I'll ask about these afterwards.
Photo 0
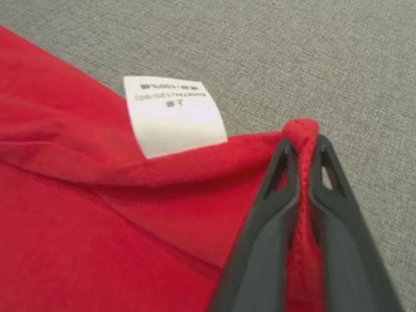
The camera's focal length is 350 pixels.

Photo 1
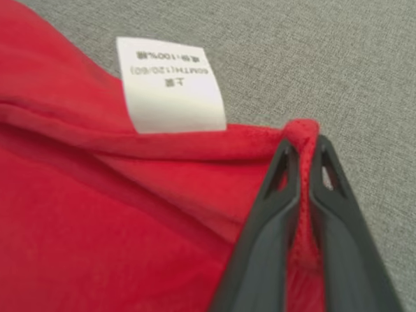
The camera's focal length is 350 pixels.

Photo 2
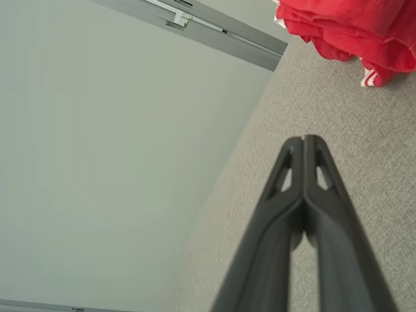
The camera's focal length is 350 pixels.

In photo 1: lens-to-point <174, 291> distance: 13.2 cm
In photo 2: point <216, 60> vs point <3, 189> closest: point <216, 60>
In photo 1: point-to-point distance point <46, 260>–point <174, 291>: 4.7 cm
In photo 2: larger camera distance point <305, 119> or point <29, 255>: point <29, 255>
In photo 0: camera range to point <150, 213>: 14.3 cm
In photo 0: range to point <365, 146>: 15.5 cm
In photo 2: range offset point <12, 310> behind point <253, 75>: 35.1 cm
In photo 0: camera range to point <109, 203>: 14.9 cm
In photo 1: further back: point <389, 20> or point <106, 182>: point <389, 20>
